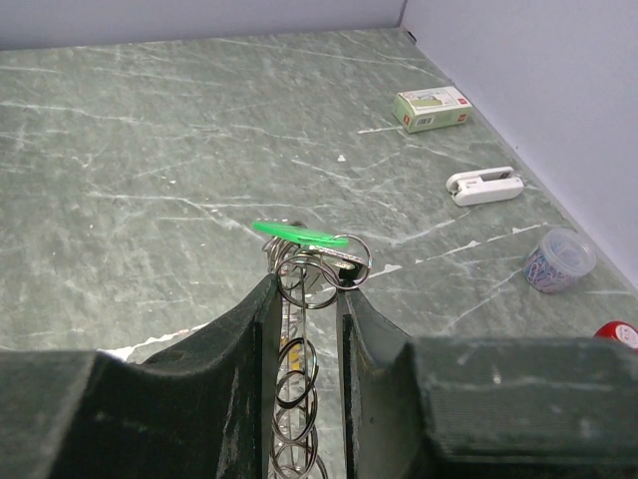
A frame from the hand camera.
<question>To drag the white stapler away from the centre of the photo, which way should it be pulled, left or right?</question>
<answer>right</answer>
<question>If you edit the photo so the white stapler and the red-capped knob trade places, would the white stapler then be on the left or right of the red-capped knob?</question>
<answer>right</answer>
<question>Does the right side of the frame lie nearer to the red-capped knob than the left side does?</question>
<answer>yes</answer>
